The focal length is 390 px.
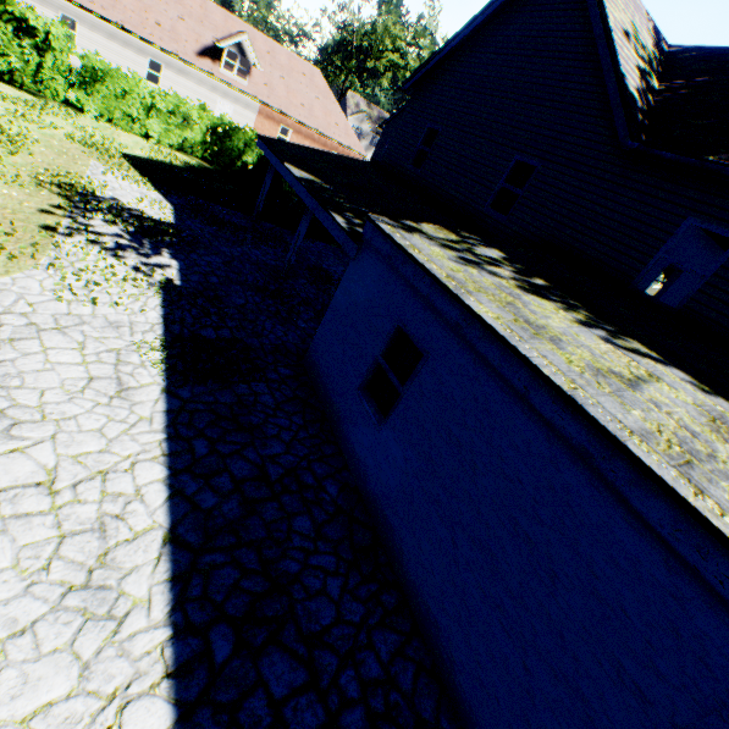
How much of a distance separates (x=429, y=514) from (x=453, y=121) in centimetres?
1326

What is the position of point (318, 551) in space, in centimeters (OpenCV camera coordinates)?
(-61, 244, 517)

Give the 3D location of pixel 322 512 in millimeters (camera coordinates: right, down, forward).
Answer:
(-608, 2135, 5705)

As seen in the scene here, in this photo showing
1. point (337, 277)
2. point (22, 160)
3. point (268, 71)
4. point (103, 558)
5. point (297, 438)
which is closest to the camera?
point (103, 558)

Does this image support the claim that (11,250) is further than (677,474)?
Yes

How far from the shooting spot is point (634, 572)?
3235 millimetres

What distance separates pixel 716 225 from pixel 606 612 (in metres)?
7.34

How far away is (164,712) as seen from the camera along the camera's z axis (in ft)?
10.9

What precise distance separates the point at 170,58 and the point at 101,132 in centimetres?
1678

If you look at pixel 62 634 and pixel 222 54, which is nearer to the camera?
pixel 62 634

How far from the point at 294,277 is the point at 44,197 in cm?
659

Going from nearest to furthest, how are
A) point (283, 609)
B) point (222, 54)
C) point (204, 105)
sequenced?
point (283, 609) → point (204, 105) → point (222, 54)

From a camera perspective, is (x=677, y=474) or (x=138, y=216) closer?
(x=677, y=474)

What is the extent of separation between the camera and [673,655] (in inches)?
117

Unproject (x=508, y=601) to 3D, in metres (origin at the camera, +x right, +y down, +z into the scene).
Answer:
(1.47, 2.41, 4.07)

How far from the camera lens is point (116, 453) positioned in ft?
16.2

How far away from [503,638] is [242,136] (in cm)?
2291

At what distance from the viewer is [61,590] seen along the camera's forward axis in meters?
3.62

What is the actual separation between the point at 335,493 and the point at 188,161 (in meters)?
19.0

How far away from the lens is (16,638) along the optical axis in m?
3.24

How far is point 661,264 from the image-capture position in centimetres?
1143

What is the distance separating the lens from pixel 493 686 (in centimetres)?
408

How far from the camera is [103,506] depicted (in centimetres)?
436
